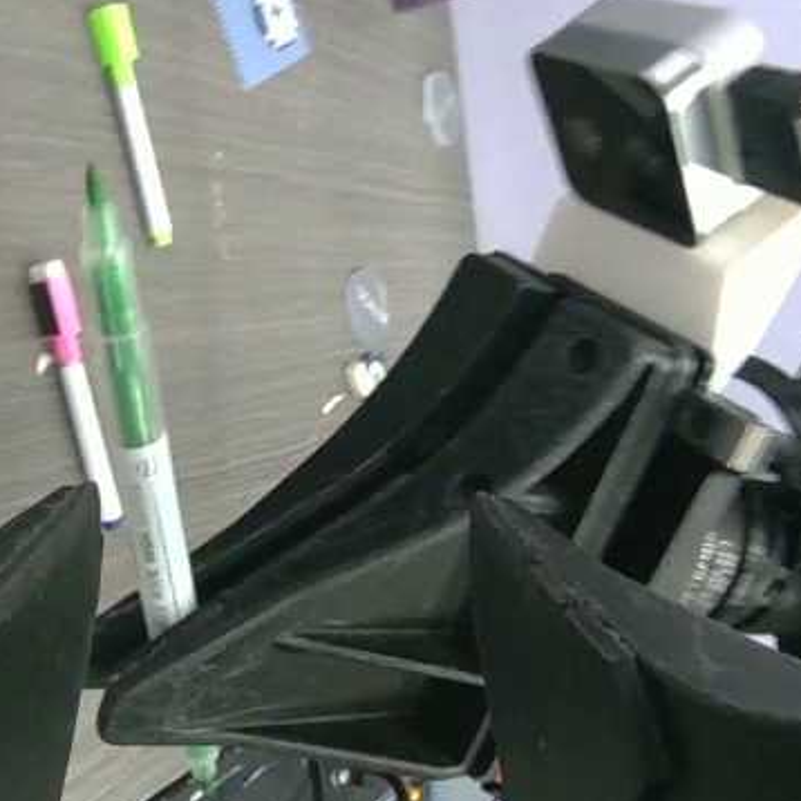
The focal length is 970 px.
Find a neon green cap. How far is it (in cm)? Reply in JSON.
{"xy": [117, 43], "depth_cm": 42.4}
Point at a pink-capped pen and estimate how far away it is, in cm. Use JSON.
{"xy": [50, 285], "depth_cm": 37.6}
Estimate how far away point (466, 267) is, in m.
0.211
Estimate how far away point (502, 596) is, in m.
0.120
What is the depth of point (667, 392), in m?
0.178
